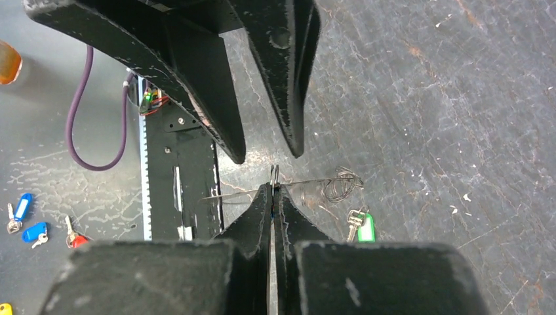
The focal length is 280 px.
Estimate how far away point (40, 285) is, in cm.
45.5
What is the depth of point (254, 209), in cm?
10.6
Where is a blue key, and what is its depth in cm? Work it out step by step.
Location: (31, 233)
Endpoints: (22, 239), (46, 226)
Size in the image = sqrt((46 - 22)**2 + (239 - 226)**2) = 27 px
True size ~ 4.7 cm
Distance from the camera = focal length * true size / size in the image = 280 * 4.7 / 27 = 48.7 cm
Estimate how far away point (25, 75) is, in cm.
53.7
